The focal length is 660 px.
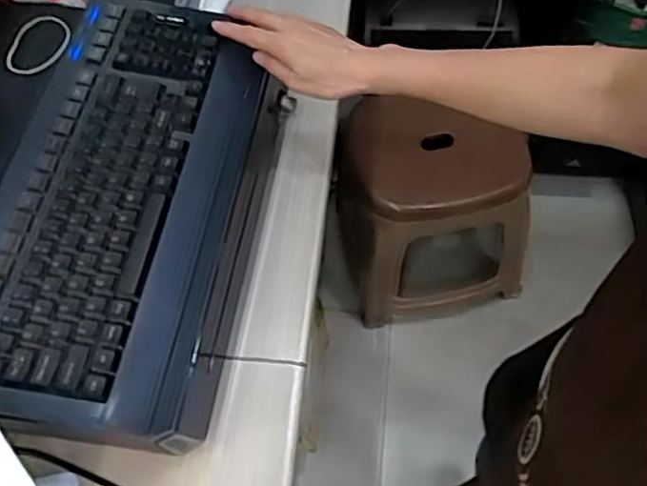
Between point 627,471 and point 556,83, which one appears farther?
point 556,83

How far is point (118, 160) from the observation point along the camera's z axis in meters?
0.577

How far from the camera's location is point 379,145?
3.846ft

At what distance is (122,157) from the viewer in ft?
1.902

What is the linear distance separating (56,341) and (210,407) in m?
0.146

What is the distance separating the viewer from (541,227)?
1552 mm

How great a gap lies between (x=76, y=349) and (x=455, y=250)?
1100mm

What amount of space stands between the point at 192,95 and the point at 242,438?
1.022 feet

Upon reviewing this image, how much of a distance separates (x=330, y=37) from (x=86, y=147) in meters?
0.241

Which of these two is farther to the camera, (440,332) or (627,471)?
(440,332)

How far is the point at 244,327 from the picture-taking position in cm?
65.5

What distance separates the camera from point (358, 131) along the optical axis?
118.0cm

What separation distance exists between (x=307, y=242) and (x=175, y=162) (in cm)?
17.8

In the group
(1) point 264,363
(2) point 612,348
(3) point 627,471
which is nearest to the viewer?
(3) point 627,471

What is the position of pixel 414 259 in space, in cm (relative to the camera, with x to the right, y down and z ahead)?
(21.0, 3.0, 151.6)

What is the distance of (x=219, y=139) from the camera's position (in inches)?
26.84

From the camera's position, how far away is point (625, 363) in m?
0.288

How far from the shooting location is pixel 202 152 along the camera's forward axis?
2.198 feet

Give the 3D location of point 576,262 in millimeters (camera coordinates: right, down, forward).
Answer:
(584, 38, 1520)

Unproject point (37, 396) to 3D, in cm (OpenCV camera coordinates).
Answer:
(-20.6, 10.7, 50.6)

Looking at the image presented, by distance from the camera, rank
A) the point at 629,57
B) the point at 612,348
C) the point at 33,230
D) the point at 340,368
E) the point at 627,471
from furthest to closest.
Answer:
the point at 340,368 → the point at 33,230 → the point at 629,57 → the point at 612,348 → the point at 627,471

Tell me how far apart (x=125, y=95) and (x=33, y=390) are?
0.263 meters
